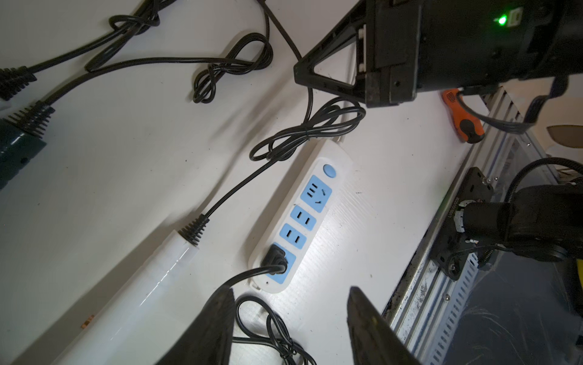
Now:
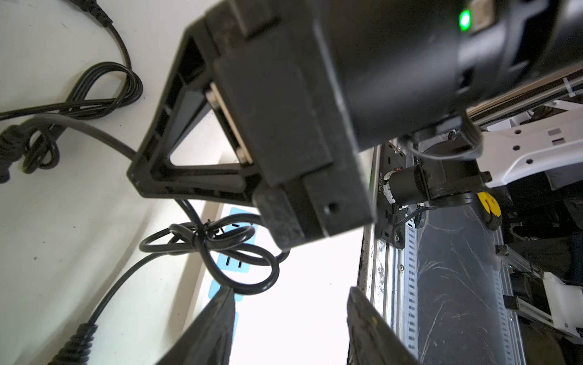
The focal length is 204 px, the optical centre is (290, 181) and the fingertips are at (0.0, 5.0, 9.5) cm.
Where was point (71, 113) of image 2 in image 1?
[225, 67]
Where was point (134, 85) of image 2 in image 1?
[267, 55]
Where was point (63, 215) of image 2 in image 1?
[205, 139]
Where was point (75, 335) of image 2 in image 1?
[198, 219]
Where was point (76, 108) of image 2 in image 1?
[229, 64]
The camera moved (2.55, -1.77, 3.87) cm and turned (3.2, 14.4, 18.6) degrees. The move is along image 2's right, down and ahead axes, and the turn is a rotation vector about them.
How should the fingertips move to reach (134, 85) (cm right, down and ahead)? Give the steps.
In image 1: (267, 55)
Lens distortion: small, but non-square pixels can throw off triangulation
Depth by eye ≈ 21.4 cm
Right of the camera ≈ -16.5 cm
Down from the camera ≈ -9.5 cm
Offset = (right, down, depth) − fingertips = (-16.5, -9.5, 21.4) − (0.0, 5.0, 9.5) = (-16.5, -14.5, 11.9) cm
Between the fingers? no
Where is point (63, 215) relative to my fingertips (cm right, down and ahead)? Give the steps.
In image 1: (205, 139)
Lens distortion: small
Without the rotation = (205, 139) rotated by (-3.2, -14.4, -18.6) degrees = (129, 188)
Disparity in x = 129 − 63 = 66 px
Pixels from centre = 129 − 290 = -161 px
Depth = (focal length × move right − pixels from centre × move ahead) ÷ disparity = (204 × 2.55 − (-161) × 3.87) ÷ 66 = (520.2 − (-623.07)) ÷ 66 = 1143.27 ÷ 66 = 17.3 cm
Right of the camera ≈ -19.3 cm
Down from the camera ≈ 2.7 cm
Offset = (right, down, depth) − fingertips = (-19.3, 2.7, 17.3) − (0.0, 5.0, 9.5) = (-19.3, -2.3, 7.8) cm
Between the fingers? no
